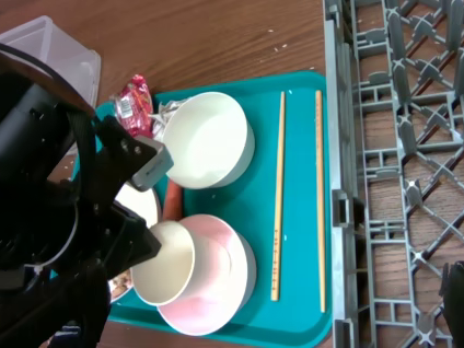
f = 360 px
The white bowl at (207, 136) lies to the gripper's left.
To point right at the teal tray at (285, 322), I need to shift 0.3 inches to the right and 9.6 inches down.
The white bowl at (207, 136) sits 17.1 inches from the camera.
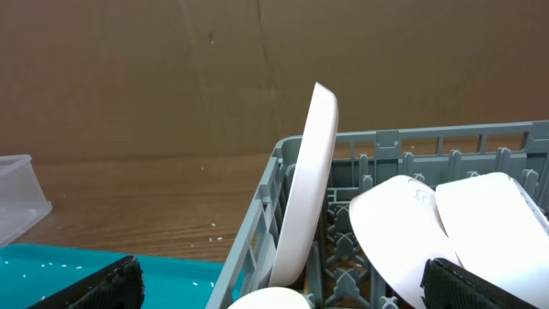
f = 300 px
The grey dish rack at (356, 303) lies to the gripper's right.
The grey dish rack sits 11.0 inches from the camera.
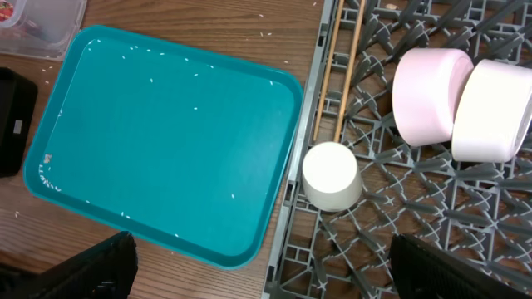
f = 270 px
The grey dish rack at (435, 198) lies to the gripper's right.
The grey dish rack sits 14.2 inches from the camera.
